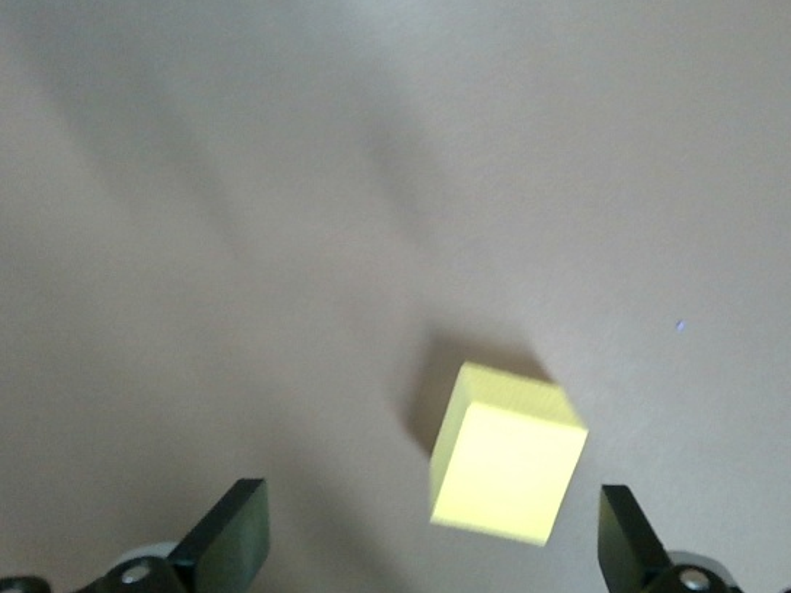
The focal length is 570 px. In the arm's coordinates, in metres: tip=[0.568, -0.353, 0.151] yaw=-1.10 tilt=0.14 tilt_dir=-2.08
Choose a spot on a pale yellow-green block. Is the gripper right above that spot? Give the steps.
Pale yellow-green block: at (512, 432)
Spot straight below the gripper: (430, 355)
Offset right in the picture ≈ 0.037 m
Offset up in the picture ≈ -0.021 m
Picture right, in the arm's axes = (cos(yaw), sin(yaw)) = (cos(-1.10), sin(-1.10)) = (0.454, -0.891)
Picture up, in the arm's axes = (-sin(yaw), cos(yaw)) = (0.891, 0.454)
Move = offset right * picture right + offset up * picture up = 0.037 * (0.454, -0.891) + (-0.021) * (0.891, 0.454) = (-0.002, -0.043) m
New position = tip + move = (0.568, -0.353) + (-0.002, -0.043) = (0.566, -0.396) m
Distance to move = sqrt((-0.002)^2 + (-0.043)^2) = 0.043 m
Lined up (within 0.02 m)? 0.043 >= 0.02, so no
